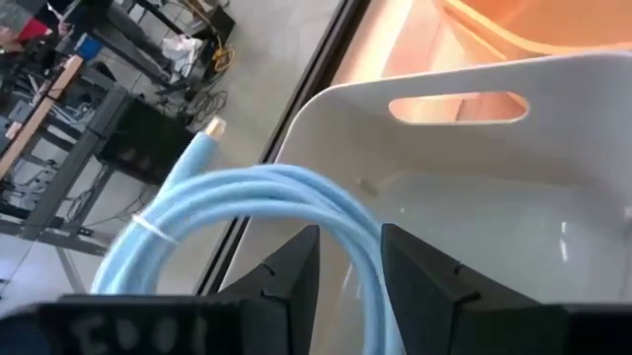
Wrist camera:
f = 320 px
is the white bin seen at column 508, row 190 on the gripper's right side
yes
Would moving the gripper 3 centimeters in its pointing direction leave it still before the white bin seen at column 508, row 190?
yes
